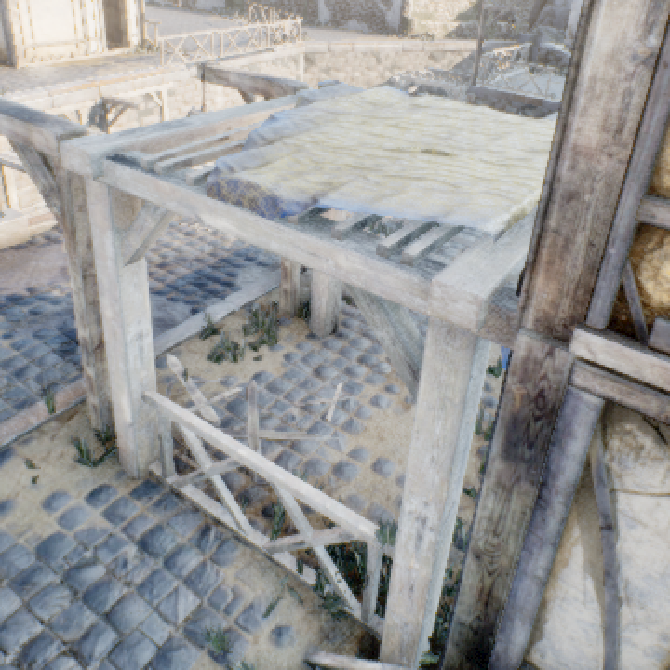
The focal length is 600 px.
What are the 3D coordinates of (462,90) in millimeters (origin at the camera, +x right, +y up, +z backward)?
(5147, 9867, -22427)

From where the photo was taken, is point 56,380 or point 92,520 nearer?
point 92,520

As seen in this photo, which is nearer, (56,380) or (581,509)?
(581,509)

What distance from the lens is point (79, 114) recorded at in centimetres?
1741

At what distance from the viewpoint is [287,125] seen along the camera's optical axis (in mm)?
4369

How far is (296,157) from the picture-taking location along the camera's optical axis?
374 centimetres

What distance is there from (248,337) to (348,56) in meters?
26.1

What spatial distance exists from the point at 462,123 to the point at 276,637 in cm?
409

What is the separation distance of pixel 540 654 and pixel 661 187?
250cm

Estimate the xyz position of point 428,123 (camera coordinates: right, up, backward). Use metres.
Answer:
(0.78, 1.75, -4.65)

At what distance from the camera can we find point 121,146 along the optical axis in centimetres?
399

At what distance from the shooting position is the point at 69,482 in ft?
18.3

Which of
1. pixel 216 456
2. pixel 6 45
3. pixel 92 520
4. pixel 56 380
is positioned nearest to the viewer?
pixel 92 520

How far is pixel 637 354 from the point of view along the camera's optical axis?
87.2 inches

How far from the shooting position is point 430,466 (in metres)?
3.38

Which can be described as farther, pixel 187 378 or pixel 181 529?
pixel 187 378

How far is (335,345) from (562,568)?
15.4 feet

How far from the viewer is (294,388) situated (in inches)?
265

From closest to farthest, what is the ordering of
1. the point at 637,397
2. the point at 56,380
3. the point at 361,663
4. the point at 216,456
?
the point at 637,397, the point at 361,663, the point at 216,456, the point at 56,380

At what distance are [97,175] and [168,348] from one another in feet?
11.2

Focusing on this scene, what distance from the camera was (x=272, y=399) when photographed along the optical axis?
21.6 ft

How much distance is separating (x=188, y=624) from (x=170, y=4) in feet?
139

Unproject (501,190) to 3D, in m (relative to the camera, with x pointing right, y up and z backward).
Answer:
(1.00, 0.87, -3.42)
